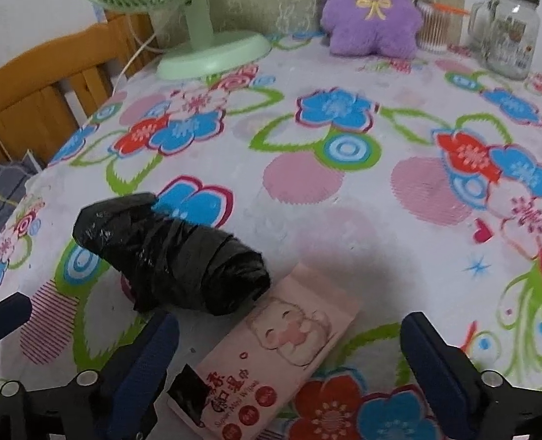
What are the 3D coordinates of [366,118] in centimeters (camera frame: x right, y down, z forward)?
(7.9, -8.7, 23.9)

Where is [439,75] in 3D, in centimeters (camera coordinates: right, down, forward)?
(20.0, -17.8, 29.8)

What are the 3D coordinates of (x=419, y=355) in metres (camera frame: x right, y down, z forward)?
(0.050, 0.045, 0.086)

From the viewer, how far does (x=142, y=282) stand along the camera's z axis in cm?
14.0

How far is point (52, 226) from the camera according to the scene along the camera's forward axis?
0.682 feet

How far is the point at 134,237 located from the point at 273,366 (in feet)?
0.291

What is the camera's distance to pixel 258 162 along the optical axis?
21.6 cm

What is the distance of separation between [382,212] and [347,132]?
0.086 m

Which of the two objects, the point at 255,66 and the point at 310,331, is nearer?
the point at 310,331

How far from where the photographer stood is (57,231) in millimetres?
202

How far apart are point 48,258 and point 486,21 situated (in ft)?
1.873

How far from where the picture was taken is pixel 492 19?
0.867 ft

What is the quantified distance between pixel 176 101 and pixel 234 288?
10.48 inches

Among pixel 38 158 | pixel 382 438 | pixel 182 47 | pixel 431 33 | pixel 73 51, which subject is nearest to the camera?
pixel 382 438

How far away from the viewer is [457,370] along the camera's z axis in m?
0.066

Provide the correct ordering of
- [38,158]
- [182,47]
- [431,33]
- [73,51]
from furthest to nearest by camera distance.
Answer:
1. [38,158]
2. [73,51]
3. [182,47]
4. [431,33]

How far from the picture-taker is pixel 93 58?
476 mm

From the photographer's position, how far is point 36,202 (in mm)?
237

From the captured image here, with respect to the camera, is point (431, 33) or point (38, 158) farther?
point (38, 158)

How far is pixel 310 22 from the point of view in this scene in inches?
17.23

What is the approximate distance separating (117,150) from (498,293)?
0.321 m

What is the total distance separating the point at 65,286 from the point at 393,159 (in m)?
0.243

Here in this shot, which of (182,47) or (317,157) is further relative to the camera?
(182,47)
